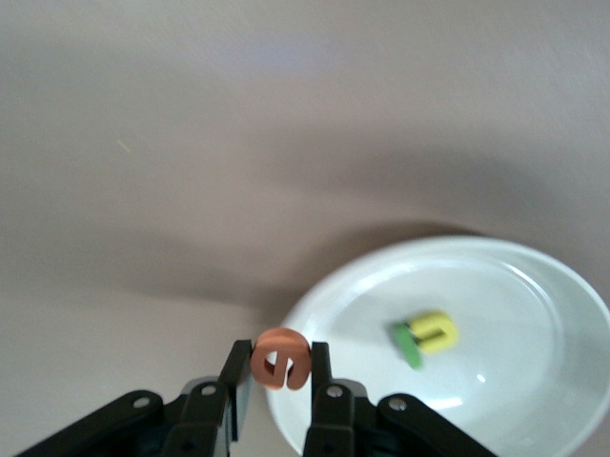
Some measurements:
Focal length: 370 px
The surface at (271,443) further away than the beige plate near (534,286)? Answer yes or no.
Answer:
yes
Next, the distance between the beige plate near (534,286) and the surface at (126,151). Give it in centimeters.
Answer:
23.0
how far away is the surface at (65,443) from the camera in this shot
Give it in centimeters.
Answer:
9.4
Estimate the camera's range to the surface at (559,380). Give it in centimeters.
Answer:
22.4
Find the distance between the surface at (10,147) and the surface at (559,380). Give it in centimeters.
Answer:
34.1
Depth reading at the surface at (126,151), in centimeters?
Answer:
19.0
